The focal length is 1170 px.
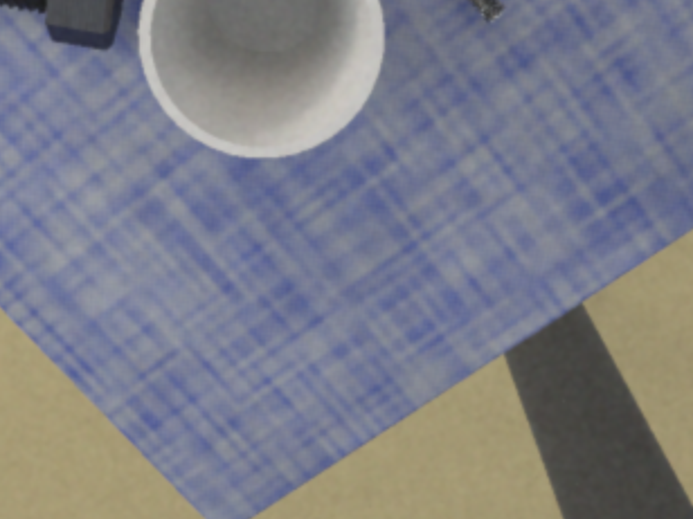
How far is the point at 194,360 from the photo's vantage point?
43.5cm

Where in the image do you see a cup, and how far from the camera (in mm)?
[262, 34], 385 mm

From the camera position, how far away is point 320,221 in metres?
0.415

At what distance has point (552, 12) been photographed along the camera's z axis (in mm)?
391

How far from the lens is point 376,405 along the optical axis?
1.461 ft
